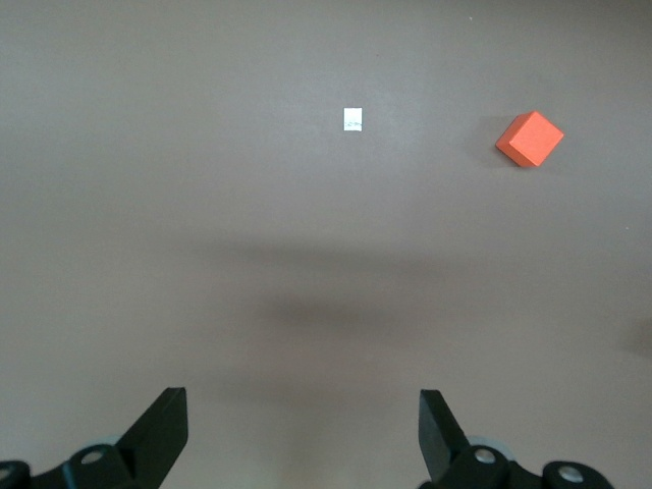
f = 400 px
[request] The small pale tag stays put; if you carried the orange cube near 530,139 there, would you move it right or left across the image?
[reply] Left
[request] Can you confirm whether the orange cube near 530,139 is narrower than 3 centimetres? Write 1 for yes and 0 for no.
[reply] 0
